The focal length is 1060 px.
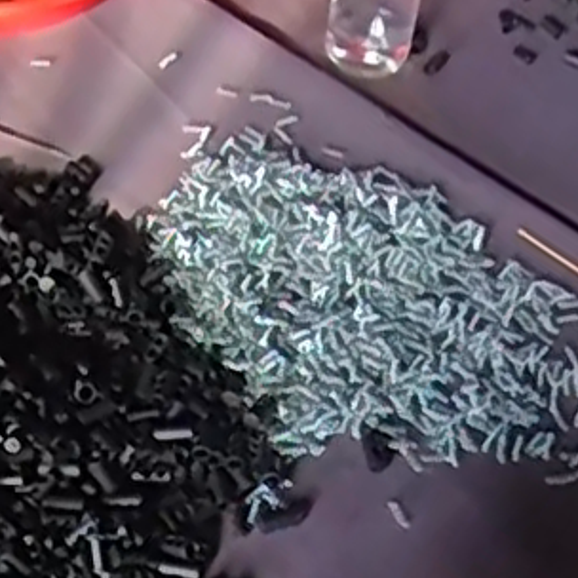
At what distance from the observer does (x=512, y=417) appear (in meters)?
0.537

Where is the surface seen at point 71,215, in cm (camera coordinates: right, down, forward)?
(-12.1, -4.0, 59.0)

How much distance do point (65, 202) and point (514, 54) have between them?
13.98 inches

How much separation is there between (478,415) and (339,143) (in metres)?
0.211

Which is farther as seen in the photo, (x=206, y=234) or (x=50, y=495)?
(x=206, y=234)

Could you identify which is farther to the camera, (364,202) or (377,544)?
(364,202)

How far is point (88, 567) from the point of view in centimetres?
43.5

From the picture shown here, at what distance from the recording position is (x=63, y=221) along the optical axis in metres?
0.583

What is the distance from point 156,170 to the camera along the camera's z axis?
0.638 meters

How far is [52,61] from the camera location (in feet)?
2.259

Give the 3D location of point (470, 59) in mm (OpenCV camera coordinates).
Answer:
(125, -157, 775)

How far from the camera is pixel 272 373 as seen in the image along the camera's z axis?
0.524 metres

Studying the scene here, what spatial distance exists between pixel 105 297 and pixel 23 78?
20.9cm

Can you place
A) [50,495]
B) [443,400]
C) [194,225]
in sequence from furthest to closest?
[194,225] → [443,400] → [50,495]

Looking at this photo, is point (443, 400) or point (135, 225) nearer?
point (443, 400)

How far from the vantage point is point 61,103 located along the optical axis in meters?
0.661

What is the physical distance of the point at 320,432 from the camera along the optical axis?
20.19 inches

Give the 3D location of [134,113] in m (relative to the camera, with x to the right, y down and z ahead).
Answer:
(-0.096, -0.108, 0.668)

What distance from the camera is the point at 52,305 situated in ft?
1.753

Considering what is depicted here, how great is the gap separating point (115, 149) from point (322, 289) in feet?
0.528

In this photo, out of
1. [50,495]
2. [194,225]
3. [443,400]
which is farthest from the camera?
[194,225]

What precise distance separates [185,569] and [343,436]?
10.8cm

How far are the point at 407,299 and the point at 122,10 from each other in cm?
29.6
